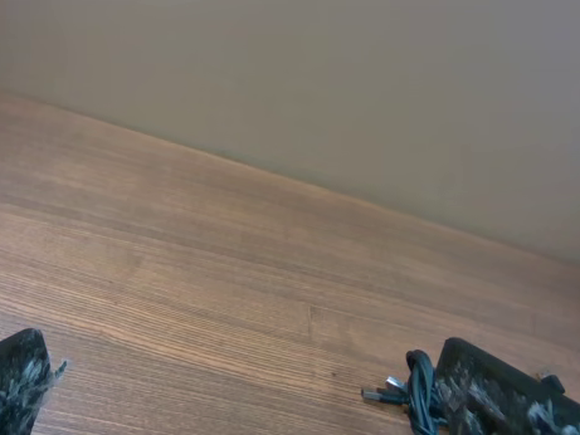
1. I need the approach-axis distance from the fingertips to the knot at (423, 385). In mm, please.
144 millimetres
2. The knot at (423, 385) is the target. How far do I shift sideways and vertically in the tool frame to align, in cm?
right: 13.1 centimetres, then down: 17.9 centimetres
